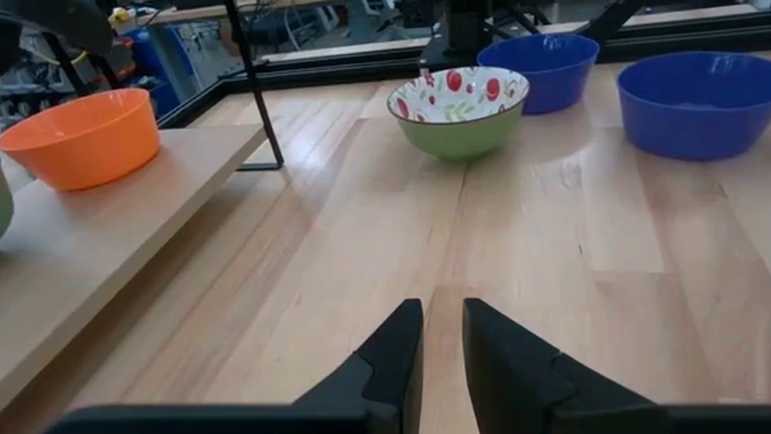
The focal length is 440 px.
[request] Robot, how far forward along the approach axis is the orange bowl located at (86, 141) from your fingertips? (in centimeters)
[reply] The orange bowl located at (86, 141) is 24.6 cm ahead.
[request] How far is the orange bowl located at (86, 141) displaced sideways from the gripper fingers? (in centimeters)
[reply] Probably 25.9 cm left.
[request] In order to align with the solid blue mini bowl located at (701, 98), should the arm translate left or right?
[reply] From what I can see, right.
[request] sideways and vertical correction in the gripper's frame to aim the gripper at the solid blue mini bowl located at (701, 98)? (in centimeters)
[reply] In the gripper frame, pointing the fingers straight at the solid blue mini bowl located at (701, 98) calls for a shift of 25.9 cm right and 4.8 cm up.
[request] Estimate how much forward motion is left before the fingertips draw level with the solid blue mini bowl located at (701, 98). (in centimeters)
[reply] Roughly 31.9 cm ahead of the tips.
